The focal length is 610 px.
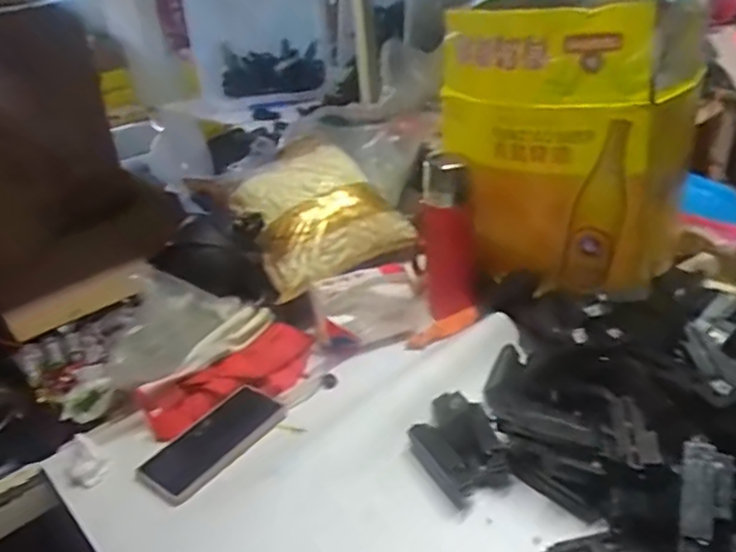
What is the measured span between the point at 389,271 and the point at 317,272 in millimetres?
102

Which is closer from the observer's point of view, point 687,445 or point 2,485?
point 687,445

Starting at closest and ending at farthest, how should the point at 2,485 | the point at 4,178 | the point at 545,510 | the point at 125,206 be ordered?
the point at 545,510 → the point at 2,485 → the point at 4,178 → the point at 125,206

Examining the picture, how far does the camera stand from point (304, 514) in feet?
1.945

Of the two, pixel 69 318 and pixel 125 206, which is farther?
pixel 125 206

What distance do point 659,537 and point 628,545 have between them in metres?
0.026

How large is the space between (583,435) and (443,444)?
5.45 inches

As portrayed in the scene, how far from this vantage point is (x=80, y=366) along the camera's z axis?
75.2cm

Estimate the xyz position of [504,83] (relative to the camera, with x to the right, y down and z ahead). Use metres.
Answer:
(0.171, -0.241, 0.759)

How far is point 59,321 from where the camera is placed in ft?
2.581

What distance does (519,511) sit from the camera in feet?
1.914

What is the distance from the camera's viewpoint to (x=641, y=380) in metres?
0.642

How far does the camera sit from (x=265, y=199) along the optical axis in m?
0.885

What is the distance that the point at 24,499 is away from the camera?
0.661m

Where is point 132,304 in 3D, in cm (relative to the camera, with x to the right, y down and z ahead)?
(-31.8, 3.9, 82.1)

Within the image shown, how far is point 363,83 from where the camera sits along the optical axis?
1.623 meters

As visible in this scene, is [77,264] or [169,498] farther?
[77,264]

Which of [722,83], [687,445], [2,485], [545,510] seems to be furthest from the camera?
[722,83]

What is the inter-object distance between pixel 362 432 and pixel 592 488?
241 mm

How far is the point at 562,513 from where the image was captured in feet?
1.912

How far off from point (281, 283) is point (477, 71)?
0.377 m

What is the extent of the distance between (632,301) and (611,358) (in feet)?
0.402

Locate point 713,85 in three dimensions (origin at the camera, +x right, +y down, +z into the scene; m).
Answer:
(0.935, -0.516, 1.648)
